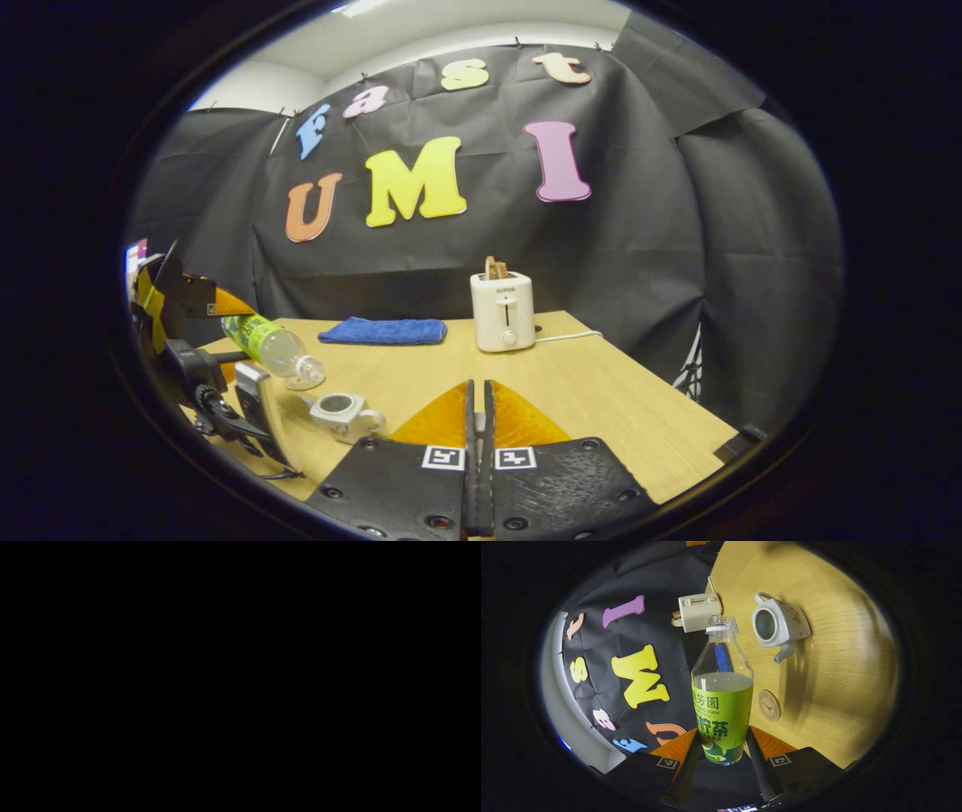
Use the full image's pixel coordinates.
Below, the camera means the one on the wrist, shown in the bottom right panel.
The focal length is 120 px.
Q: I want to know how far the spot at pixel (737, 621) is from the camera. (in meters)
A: 0.318 meters
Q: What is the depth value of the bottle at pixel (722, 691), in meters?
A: 0.092 meters
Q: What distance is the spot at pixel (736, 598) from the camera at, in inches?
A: 10.4 inches
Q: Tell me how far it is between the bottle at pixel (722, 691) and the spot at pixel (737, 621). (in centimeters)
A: 30.9 centimeters
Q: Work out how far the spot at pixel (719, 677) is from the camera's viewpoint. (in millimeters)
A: 93 millimeters
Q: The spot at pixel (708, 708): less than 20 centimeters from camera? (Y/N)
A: Y
